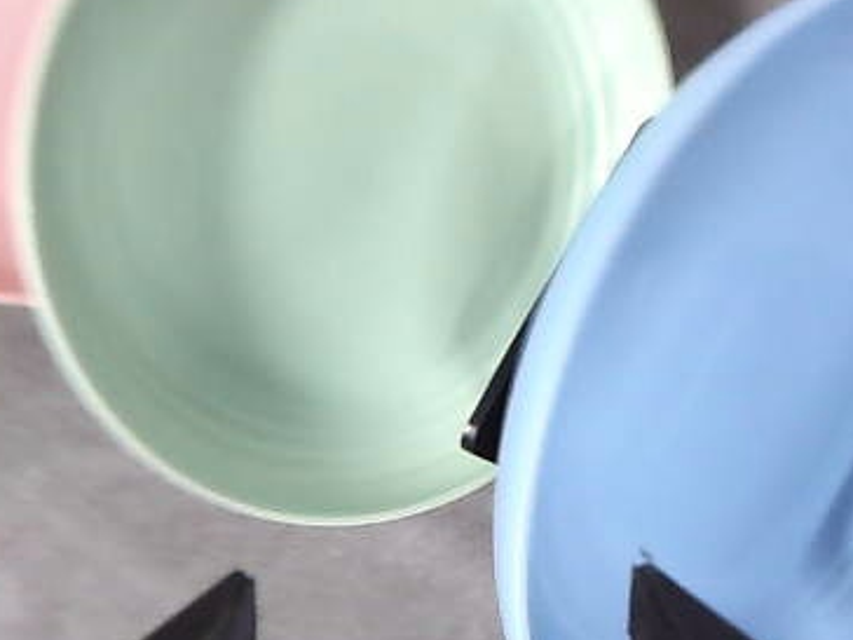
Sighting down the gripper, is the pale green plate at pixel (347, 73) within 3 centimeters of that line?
Nope
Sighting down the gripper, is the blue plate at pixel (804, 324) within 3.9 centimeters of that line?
Nope
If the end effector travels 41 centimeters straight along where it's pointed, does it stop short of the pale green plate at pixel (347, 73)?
Nope
